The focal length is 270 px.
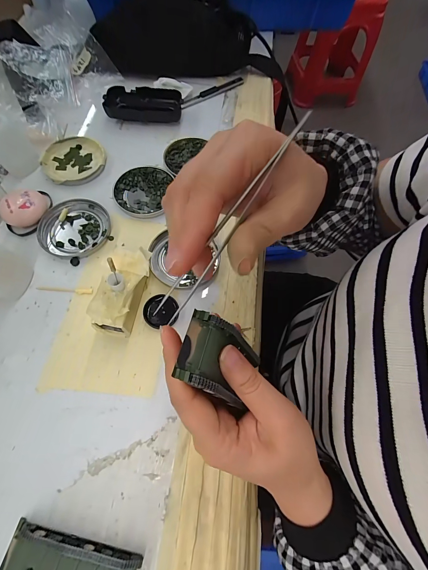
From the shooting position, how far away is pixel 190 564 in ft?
0.672

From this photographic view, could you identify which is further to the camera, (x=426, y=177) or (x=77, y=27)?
(x=77, y=27)

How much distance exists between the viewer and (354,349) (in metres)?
0.210

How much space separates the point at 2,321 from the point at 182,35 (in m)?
0.497

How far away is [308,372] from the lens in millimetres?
291

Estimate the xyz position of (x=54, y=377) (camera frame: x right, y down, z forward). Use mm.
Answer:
(-150, 86, 254)

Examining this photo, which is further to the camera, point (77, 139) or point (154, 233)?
point (77, 139)

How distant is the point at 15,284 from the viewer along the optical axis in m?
0.266

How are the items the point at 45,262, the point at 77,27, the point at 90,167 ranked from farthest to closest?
the point at 77,27, the point at 90,167, the point at 45,262

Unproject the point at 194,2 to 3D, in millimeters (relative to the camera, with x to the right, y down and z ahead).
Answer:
(-28, -410, 380)

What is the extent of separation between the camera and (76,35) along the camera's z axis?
1.385ft

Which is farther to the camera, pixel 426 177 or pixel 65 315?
pixel 65 315

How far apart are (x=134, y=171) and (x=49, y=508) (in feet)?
1.155

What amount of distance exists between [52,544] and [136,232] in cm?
27.7

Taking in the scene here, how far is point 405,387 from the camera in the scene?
0.176 m

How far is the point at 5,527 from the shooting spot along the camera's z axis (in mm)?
211

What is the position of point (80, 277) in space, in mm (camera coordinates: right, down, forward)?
(-147, -10, 295)

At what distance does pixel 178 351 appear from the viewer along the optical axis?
161mm

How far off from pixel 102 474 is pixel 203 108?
0.488 metres

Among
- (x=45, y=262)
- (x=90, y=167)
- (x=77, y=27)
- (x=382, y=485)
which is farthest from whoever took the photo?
(x=77, y=27)

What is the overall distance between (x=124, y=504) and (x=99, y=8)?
68.3 centimetres

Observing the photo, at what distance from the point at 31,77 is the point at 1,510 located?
20.36 inches

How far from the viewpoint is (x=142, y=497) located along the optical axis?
0.737 feet
